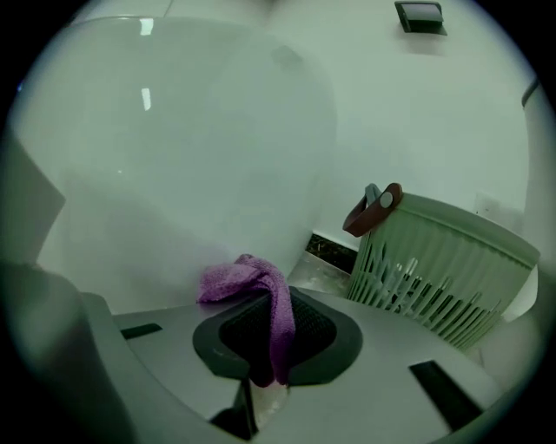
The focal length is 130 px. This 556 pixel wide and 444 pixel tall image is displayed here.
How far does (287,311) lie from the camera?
0.09 metres

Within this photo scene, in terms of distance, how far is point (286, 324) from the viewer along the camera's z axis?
82 millimetres

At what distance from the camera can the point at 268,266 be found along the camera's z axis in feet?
0.35

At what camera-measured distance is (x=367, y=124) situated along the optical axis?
327mm

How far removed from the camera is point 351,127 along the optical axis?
367 mm

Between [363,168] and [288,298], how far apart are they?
0.46m

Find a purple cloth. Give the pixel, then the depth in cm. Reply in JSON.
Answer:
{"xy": [239, 277], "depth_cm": 9.4}

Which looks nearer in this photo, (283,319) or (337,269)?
(283,319)

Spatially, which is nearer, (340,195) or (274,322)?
(274,322)

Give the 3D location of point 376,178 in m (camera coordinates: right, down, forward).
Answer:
(0.311, -0.145, 0.350)

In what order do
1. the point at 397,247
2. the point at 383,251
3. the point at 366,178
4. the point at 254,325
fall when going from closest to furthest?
the point at 254,325 → the point at 397,247 → the point at 383,251 → the point at 366,178

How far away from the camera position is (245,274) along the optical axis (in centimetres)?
9.6

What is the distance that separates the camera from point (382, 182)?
1.110 ft

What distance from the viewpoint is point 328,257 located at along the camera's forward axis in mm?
503

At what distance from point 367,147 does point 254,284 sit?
0.50 meters

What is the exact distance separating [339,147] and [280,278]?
0.50 meters

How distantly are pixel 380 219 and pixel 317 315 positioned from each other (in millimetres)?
140

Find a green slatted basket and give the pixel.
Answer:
(443,270)

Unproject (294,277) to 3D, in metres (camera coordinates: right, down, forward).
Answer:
(0.053, 0.179, 0.416)

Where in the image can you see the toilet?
(174, 156)
